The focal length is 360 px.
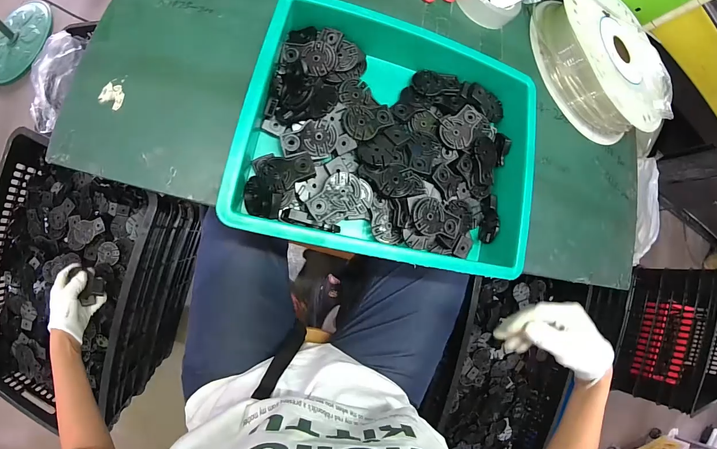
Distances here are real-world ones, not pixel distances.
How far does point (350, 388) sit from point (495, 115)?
409 millimetres

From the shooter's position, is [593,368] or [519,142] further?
[519,142]

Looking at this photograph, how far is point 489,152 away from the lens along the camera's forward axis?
42.8 centimetres

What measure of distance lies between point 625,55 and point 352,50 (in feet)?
1.630

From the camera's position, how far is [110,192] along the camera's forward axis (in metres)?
0.526

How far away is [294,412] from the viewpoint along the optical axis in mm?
313

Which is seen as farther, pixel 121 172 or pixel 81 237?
pixel 81 237

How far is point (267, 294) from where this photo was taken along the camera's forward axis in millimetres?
480

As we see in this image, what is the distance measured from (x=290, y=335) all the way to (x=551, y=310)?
1.175ft

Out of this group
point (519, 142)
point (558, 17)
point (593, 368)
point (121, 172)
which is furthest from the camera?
point (558, 17)

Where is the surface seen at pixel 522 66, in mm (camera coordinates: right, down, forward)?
(272, -251, 494)

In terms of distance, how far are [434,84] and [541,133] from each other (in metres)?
0.213

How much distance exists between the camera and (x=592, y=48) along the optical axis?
1.362 ft

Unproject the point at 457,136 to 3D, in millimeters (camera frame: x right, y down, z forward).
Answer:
(124, -107, 420)

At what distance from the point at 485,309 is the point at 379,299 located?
0.292m

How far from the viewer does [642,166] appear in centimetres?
114.5

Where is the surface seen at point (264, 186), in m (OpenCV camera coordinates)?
(-0.099, -0.039, 0.364)

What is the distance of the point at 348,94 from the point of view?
1.302 feet

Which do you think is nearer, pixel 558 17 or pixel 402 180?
pixel 402 180

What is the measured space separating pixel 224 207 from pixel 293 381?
0.248 m

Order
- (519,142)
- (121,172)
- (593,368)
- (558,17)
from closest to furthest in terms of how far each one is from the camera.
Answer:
(593,368) < (121,172) < (519,142) < (558,17)

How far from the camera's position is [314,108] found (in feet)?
1.191

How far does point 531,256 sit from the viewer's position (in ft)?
1.606
